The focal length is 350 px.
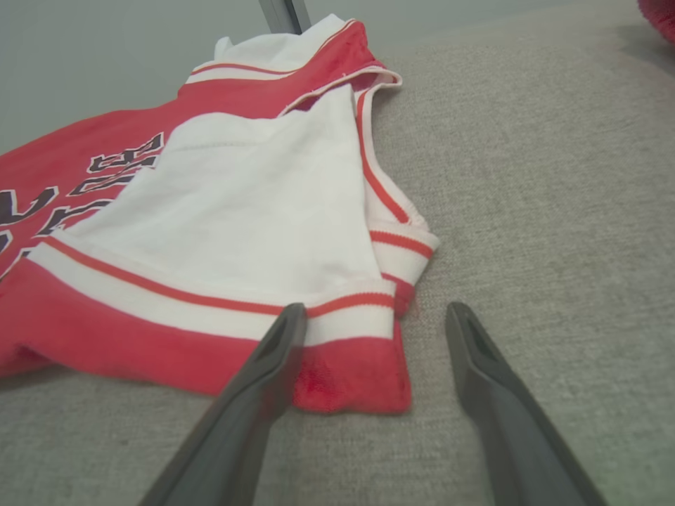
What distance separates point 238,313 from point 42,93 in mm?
843

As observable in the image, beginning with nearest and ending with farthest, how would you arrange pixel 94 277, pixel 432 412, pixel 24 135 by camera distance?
pixel 432 412 → pixel 94 277 → pixel 24 135

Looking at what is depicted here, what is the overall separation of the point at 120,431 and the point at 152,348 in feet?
0.084

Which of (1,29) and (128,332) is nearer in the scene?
(128,332)

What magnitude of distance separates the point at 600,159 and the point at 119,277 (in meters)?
0.177

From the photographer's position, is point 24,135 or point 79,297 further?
point 24,135

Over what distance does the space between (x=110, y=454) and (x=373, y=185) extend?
0.118m

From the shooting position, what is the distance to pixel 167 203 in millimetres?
148

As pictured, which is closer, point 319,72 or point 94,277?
point 94,277

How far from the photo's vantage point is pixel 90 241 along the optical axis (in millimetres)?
143

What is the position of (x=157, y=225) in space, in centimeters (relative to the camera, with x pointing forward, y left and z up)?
(14.0, 6.9, 1.0)

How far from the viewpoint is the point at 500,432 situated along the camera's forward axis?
0.062 meters

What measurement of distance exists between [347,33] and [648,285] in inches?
8.96

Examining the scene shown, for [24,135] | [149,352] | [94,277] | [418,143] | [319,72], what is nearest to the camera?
[149,352]

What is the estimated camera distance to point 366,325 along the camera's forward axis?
0.089 metres

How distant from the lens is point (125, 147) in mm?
247

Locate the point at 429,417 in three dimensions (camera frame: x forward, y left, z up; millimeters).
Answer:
(80, -22, -40)

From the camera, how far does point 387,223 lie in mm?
109

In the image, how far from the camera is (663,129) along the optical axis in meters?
0.120

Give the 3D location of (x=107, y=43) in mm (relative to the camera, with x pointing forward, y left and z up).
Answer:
(626, 385, 352)

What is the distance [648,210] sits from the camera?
0.099 m

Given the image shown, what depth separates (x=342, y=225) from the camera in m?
0.113

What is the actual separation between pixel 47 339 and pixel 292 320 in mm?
89
